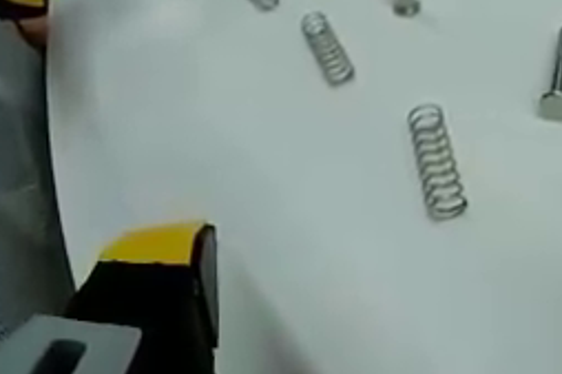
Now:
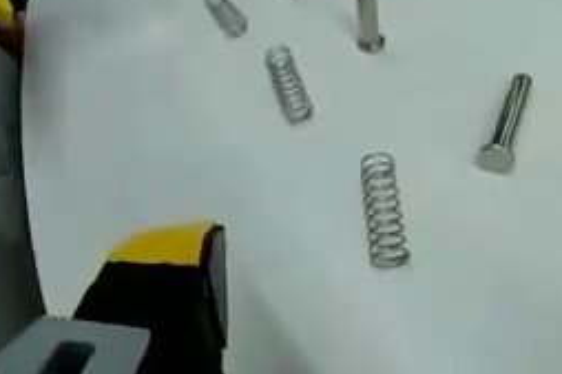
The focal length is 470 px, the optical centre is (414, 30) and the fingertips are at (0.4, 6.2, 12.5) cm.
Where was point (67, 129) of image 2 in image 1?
[97, 107]
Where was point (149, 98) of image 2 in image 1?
[182, 73]
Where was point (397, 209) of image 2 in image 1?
[451, 158]
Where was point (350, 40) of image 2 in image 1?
[385, 6]
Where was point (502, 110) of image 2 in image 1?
[556, 60]
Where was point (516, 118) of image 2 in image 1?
out of view
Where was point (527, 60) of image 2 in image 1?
out of view
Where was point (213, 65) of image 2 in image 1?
[246, 38]
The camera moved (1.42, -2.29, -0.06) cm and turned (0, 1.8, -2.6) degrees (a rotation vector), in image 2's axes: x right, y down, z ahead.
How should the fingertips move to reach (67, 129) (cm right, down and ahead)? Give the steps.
Same point in image 1: (97, 107)
Lens distortion: too large to triangulate
Depth ≈ 23.8 cm
Right of the camera ≈ -22.4 cm
Down from the camera ≈ 6.4 cm
Offset = (right, down, depth) − fingertips = (-22.4, 6.4, 23.8) − (0.4, 6.2, 12.5) = (-22.8, 0.2, 11.3) cm
Between the fingers? no
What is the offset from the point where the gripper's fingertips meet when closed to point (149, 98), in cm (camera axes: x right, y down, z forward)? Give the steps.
Same point in image 1: (182, 73)
Lens distortion: too large to triangulate
Depth ≈ 26.0 cm
Right of the camera ≈ -16.7 cm
Down from the camera ≈ 4.3 cm
Offset = (right, down, depth) − fingertips = (-16.7, 4.3, 26.0) − (0.4, 6.2, 12.5) = (-17.1, -1.9, 13.5) cm
Between the fingers? no
